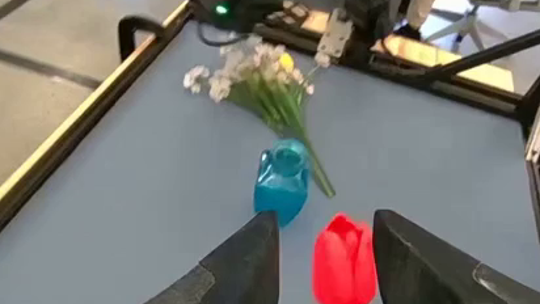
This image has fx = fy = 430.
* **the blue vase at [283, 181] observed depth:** 0.532 m.
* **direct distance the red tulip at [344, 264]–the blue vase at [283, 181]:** 0.333 m.
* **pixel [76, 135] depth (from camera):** 0.635 m.
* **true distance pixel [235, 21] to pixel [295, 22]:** 0.355 m.
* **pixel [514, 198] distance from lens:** 0.701 m.
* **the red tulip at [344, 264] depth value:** 0.199 m.
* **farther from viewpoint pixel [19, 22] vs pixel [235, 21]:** Pixel [19, 22].
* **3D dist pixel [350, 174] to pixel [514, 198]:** 0.289 m.
